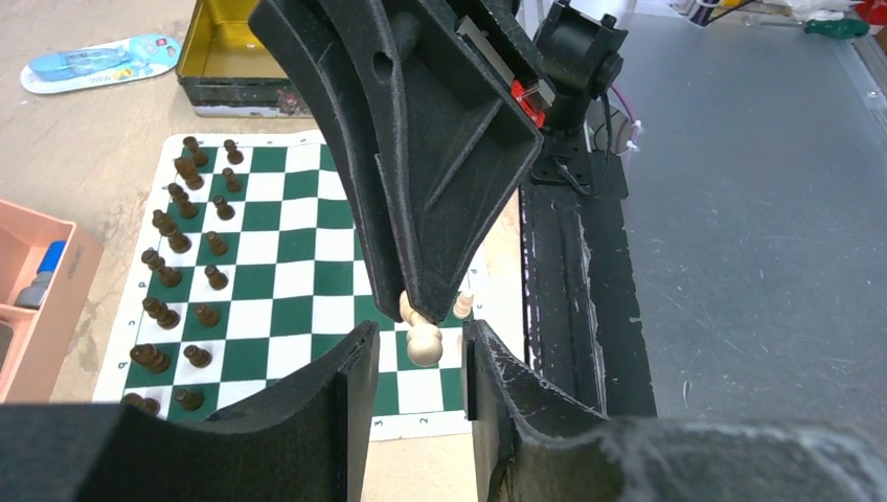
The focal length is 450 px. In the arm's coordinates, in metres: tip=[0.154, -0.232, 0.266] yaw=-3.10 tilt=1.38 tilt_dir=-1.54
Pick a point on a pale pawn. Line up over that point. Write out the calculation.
Pale pawn: at (423, 335)
Going straight down, the gripper lands at: (426, 331)
Gap right in the picture ≈ -0.001 m
Gap up in the picture ≈ -0.004 m
Picture right, in the arm's axes = (cos(yaw), sin(yaw)) = (cos(-3.10), sin(-3.10)) = (-0.999, -0.042)
Picture up, in the arm's axes = (-sin(yaw), cos(yaw)) = (0.042, -0.999)
Move = gap right × picture right + gap up × picture up = -0.001 × (-0.999, -0.042) + (-0.004) × (0.042, -0.999) = (0.001, 0.004) m
New position = tip + move = (0.154, -0.232) + (0.001, 0.004) = (0.155, -0.228) m
Length of the move = √(0.001² + 0.004²) = 0.004 m
Lined up to begin with (within 0.02 m)? 0.004 < 0.02, so yes
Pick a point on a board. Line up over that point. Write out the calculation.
Board: at (294, 300)
Going straight down, the gripper lands at: (426, 331)
Gap right in the picture ≈ -0.120 m
Gap up in the picture ≈ 0.124 m
Picture right, in the arm's axes = (cos(yaw), sin(yaw)) = (cos(-3.10), sin(-3.10)) = (-0.999, -0.042)
Picture up, in the arm's axes = (-sin(yaw), cos(yaw)) = (0.042, -0.999)
Move = gap right × picture right + gap up × picture up = -0.120 × (-0.999, -0.042) + 0.124 × (0.042, -0.999) = (0.125, -0.119) m
New position = tip + move = (0.154, -0.232) + (0.125, -0.119) = (0.279, -0.351) m
Length of the move = √(0.125² + (-0.119)²) = 0.173 m
Lined up to begin with (within 0.02 m)? 0.173 ≥ 0.02, so no
